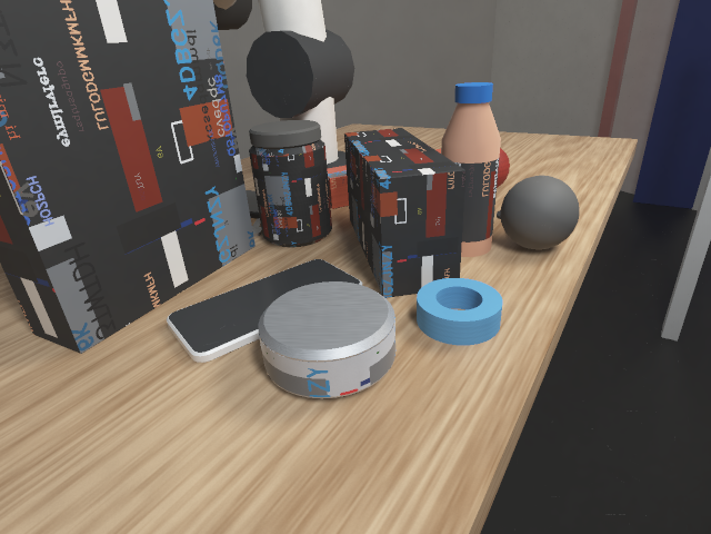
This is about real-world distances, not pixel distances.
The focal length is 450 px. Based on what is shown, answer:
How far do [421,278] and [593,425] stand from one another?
1.169 m

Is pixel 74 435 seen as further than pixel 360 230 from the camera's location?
No

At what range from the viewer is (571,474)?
1120 millimetres

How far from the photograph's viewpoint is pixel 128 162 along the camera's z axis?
32.0cm

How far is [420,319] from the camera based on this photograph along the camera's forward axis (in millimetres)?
313

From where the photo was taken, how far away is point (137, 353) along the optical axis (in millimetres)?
310

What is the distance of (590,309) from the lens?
1.756 metres

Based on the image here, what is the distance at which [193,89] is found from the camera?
0.360 meters

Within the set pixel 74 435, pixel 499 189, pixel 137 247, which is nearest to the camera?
pixel 74 435

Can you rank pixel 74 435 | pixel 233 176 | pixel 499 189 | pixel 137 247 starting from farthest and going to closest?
1. pixel 499 189
2. pixel 233 176
3. pixel 137 247
4. pixel 74 435

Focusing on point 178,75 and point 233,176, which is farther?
point 233,176

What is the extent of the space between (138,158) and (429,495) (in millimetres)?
291

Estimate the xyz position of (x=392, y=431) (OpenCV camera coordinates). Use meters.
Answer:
(0.020, 0.086, 0.237)

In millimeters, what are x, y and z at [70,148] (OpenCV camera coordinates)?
(-180, -75, 283)

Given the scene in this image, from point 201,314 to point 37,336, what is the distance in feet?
0.408

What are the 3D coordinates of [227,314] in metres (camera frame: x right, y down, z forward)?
(-0.095, 0.035, 0.333)

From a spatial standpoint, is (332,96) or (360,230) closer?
(360,230)

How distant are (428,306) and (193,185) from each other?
0.719ft

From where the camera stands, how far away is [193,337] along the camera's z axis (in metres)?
0.309

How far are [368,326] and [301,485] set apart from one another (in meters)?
0.091

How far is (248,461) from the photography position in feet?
0.738

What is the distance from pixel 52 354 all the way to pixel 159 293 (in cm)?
8.2

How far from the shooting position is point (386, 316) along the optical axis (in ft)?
0.887
